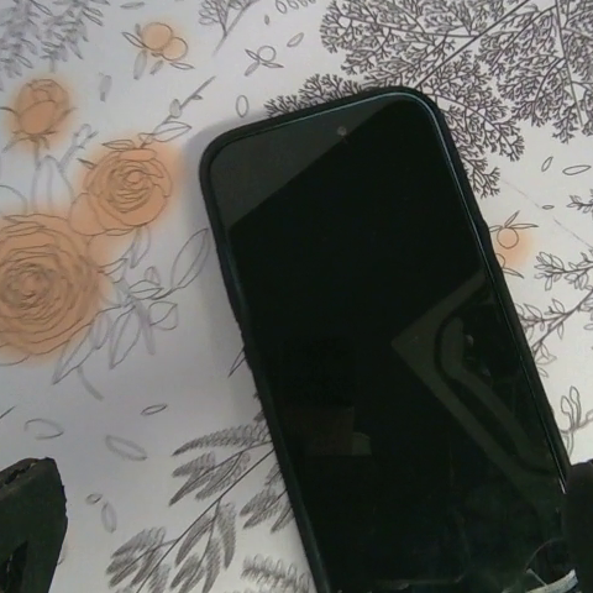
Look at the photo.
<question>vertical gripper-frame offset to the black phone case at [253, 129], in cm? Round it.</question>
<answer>up 5</answer>
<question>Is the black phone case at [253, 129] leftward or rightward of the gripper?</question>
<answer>left</answer>
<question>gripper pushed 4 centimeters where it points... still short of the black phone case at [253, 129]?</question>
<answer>yes</answer>
